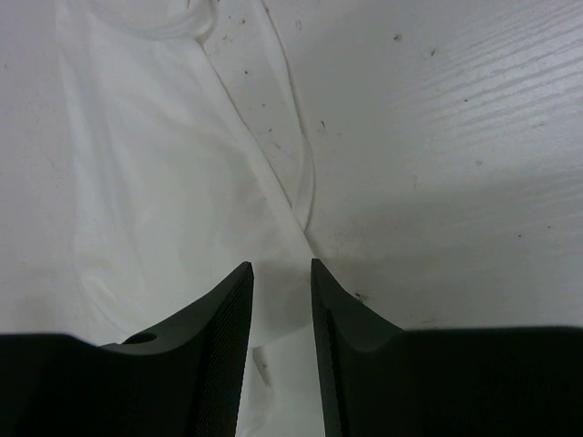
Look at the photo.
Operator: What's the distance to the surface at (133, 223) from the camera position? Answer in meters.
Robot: 0.235
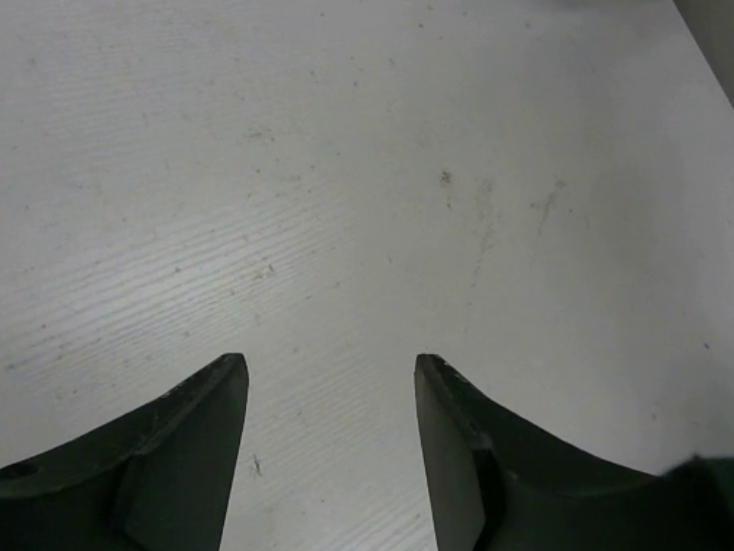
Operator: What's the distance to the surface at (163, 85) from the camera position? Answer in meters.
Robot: 0.273
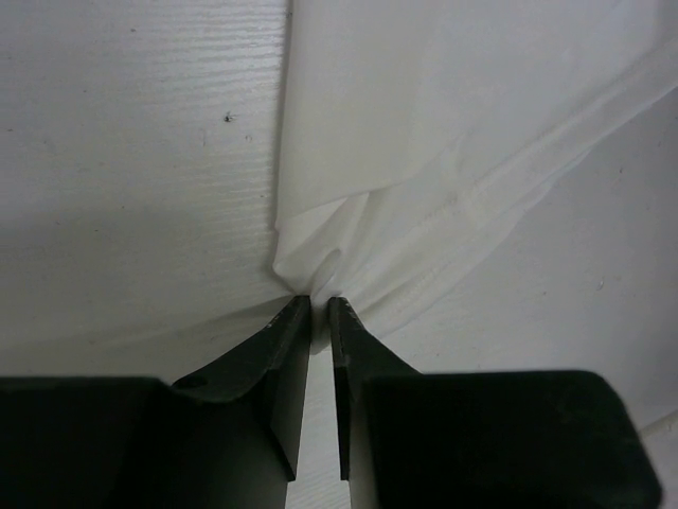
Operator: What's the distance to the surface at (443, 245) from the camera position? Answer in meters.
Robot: 0.175
